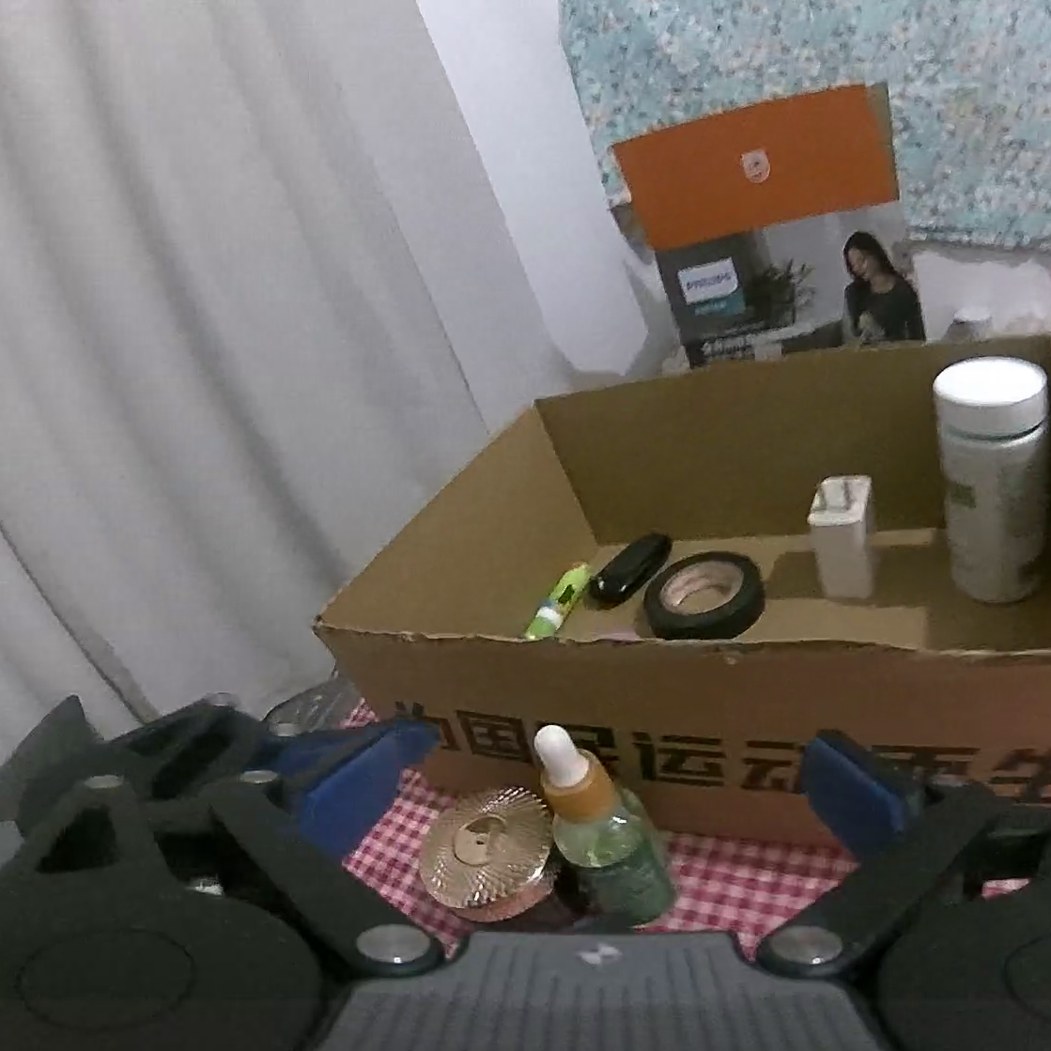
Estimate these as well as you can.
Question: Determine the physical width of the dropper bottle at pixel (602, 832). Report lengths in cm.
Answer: 3.2 centimetres, roughly.

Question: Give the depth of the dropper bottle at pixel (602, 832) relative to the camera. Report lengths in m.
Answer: 0.221 metres, roughly.

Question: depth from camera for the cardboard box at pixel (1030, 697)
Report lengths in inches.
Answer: Close to 6.3 inches.

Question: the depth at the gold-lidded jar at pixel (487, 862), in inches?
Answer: Around 9.6 inches.

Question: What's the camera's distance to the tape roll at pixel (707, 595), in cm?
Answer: 39.5 centimetres.

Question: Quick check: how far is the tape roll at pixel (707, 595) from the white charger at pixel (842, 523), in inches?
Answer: Close to 3.6 inches.

